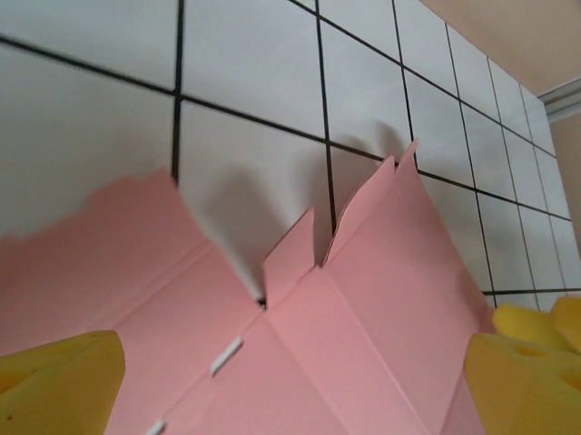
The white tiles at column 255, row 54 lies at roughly 21.2 cm from the camera.
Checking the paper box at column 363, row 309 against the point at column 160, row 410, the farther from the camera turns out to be the paper box at column 363, row 309.
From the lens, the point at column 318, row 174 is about 22.2 cm away.
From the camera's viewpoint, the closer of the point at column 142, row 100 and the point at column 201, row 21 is the point at column 142, row 100.
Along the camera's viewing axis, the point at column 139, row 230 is 15.0 cm out.
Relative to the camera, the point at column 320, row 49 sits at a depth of 25.1 cm.
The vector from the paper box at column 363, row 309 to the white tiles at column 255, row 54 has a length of 16.7 cm.
